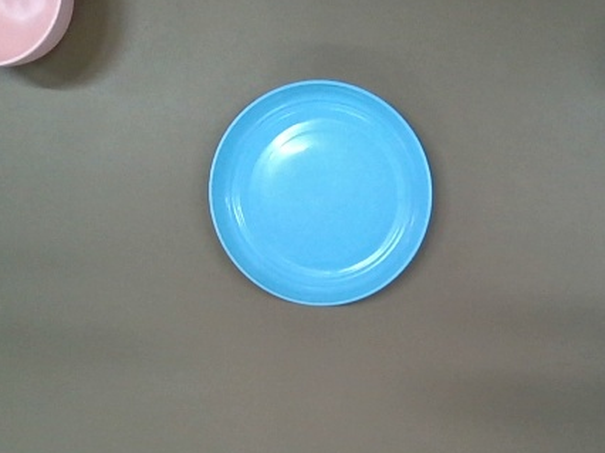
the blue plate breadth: 0.201 meters
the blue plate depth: 0.510 meters
